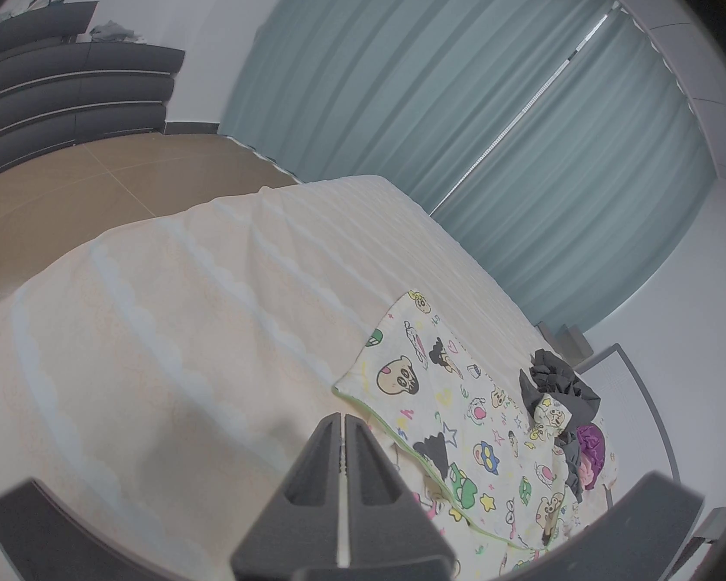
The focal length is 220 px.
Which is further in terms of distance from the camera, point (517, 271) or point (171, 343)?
point (517, 271)

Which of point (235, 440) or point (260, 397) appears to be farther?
point (260, 397)

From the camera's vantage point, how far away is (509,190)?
46.00 inches

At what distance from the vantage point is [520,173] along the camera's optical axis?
1104 millimetres

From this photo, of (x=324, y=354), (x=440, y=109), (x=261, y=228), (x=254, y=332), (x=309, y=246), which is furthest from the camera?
(x=440, y=109)

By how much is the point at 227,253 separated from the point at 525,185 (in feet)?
5.149

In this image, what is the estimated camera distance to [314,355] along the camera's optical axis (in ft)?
0.583

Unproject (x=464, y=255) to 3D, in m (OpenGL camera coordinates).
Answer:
(0.468, 0.163, -0.991)

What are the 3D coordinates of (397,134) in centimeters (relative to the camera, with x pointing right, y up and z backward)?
(21.5, 91.9, -117.7)

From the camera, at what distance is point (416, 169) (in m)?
1.244

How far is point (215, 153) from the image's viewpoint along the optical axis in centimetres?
116.2

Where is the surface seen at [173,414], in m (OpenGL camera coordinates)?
(-0.103, -0.068, -0.087)

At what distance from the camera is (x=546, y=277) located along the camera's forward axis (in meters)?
1.366

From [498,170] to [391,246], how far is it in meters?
1.168

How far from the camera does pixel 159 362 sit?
0.323 ft

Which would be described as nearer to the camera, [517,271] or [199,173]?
[199,173]

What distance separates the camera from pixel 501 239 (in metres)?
1.317

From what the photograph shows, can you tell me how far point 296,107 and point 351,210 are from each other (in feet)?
4.456

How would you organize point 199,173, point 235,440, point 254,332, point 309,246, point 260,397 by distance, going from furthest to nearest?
point 199,173 → point 309,246 → point 254,332 → point 260,397 → point 235,440

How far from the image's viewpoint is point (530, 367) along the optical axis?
1.895 feet

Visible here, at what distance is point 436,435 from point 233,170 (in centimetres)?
156.0

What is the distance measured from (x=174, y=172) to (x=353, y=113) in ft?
3.502

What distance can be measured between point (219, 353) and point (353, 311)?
0.147 meters
